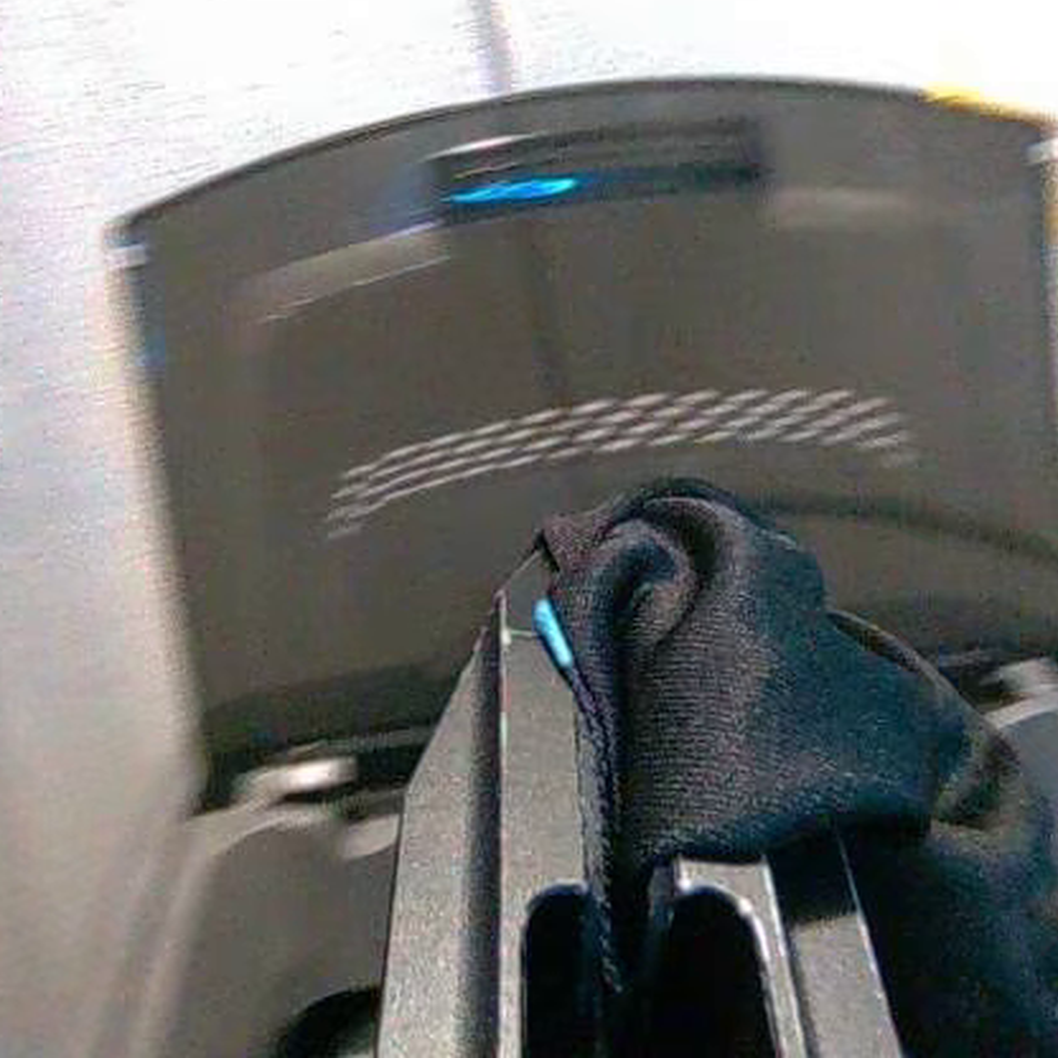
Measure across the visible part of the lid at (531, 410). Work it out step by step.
Real size ≈ 39.4 cm
Endpoints: (167, 461), (1051, 339)
Size in pixels = √((1051 − 167)² + (461 − 339)²) = 892 px
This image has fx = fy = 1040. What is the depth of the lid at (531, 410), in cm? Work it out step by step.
Depth = focal length × real size / size in pixels = 1040 × 39.4 / 892 = 45.9 cm
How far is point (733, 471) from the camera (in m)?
0.46
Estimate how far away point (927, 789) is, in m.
0.08
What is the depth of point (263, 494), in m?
0.43
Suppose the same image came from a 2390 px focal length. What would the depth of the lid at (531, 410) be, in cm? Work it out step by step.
Depth = focal length × real size / size in pixels = 2390 × 39.4 / 892 = 105.6 cm
